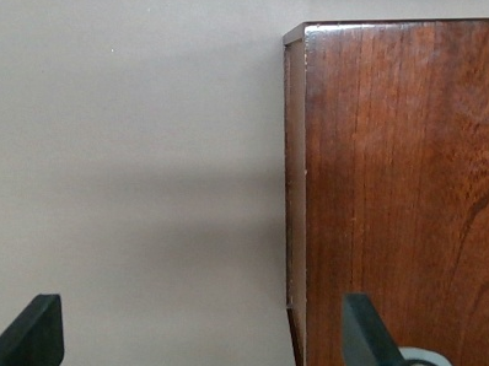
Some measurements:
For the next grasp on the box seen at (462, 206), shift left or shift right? right
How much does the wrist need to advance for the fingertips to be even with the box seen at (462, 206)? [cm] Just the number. 19.9
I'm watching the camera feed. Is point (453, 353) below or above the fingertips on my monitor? below
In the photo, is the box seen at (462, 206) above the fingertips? yes
